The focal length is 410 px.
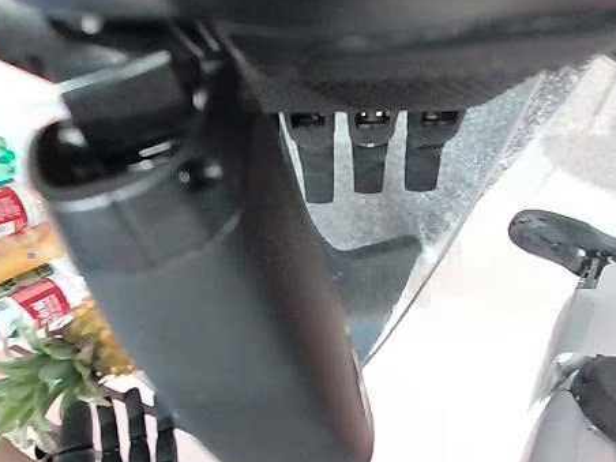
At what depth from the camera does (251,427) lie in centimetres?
6.9

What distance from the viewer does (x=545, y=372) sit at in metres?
0.35

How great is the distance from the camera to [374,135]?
0.468 feet

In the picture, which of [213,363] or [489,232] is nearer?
[213,363]

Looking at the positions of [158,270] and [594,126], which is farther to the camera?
[594,126]

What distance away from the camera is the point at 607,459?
0.25 metres

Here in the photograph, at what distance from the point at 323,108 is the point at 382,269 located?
0.21 meters

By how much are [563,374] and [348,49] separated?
1.193 feet

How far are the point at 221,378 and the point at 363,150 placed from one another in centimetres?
12.5

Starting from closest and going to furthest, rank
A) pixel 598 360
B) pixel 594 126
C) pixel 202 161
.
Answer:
pixel 202 161 → pixel 598 360 → pixel 594 126

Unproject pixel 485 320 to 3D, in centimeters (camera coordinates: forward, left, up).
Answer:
(67.5, -29.8, -15.0)

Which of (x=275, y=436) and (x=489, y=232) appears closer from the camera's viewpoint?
(x=275, y=436)

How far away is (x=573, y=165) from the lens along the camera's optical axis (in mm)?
544

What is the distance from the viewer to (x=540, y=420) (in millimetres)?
285

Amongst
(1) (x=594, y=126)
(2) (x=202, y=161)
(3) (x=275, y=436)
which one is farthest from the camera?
(1) (x=594, y=126)

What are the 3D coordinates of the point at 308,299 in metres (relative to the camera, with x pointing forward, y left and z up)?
(0.065, 0.000, -0.011)

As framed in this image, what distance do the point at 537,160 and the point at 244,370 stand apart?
0.61 meters

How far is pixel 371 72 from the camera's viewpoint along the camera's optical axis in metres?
0.06

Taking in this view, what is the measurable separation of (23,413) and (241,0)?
383mm

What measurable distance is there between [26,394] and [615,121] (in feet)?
2.23

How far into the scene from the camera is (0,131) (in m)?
0.54

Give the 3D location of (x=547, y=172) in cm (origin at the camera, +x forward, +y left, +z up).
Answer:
(56.1, -33.7, 8.3)

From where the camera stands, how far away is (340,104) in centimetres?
7.6
